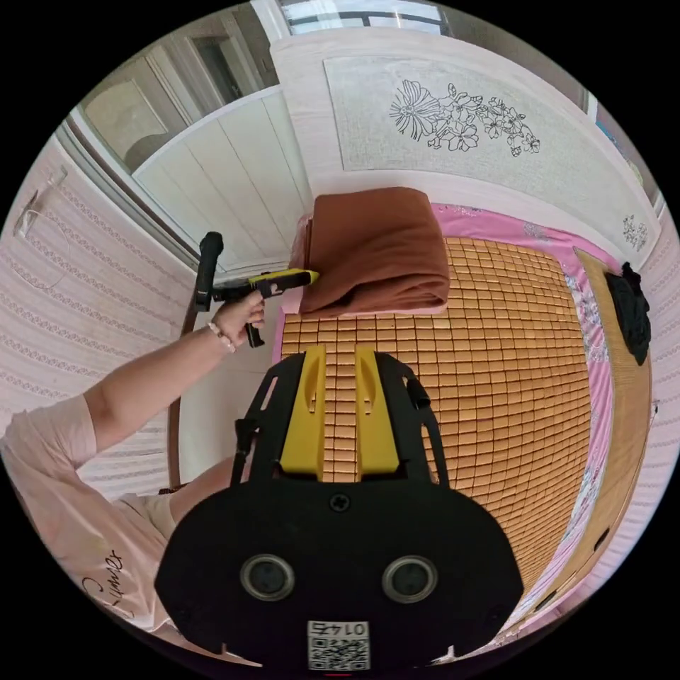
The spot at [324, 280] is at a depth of 44.6 cm.
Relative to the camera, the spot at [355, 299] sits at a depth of 42.0 cm.
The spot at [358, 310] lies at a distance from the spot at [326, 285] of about 9.4 cm.
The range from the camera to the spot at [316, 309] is 45.5 cm.
